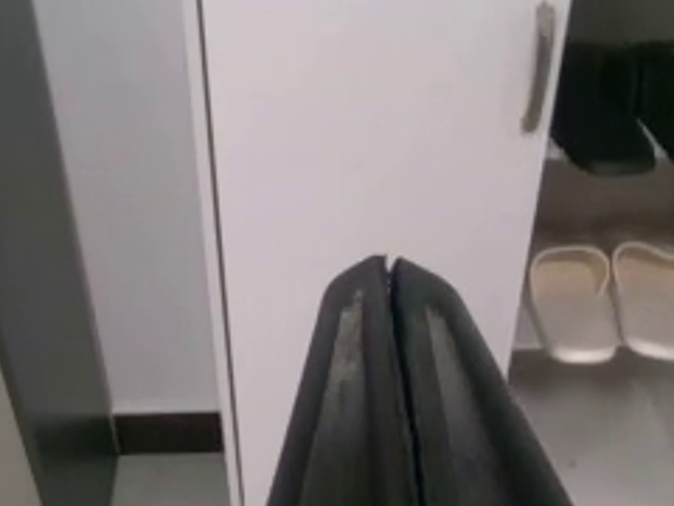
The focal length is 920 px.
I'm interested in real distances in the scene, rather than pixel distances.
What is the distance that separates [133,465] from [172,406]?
98 mm

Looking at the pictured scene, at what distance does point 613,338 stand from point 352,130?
1.246 ft

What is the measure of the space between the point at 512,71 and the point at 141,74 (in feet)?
1.493

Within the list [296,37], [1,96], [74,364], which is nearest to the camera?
[296,37]

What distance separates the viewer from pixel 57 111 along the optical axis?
3.382 ft

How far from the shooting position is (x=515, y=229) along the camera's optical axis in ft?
2.610

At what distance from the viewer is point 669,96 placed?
2.887ft

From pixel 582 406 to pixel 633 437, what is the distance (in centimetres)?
7.1

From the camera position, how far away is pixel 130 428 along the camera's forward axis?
51.25 inches

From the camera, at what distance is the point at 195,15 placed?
67.1cm

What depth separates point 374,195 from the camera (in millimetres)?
769

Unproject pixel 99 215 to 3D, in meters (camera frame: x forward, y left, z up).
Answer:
(1.108, 0.283, 0.043)

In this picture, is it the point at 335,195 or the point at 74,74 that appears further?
the point at 74,74

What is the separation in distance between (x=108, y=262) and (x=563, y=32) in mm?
655

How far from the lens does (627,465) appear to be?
1117mm

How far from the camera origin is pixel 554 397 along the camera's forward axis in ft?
3.909

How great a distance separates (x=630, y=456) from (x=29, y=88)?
796 mm

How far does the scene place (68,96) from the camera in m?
1.023

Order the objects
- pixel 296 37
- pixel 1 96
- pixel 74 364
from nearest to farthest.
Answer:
pixel 296 37
pixel 1 96
pixel 74 364

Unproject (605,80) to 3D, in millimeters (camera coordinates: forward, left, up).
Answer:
(911, -251, 161)

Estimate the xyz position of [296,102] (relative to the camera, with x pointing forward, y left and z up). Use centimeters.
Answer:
(71.9, 3.3, 11.2)

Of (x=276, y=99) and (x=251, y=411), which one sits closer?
(x=276, y=99)
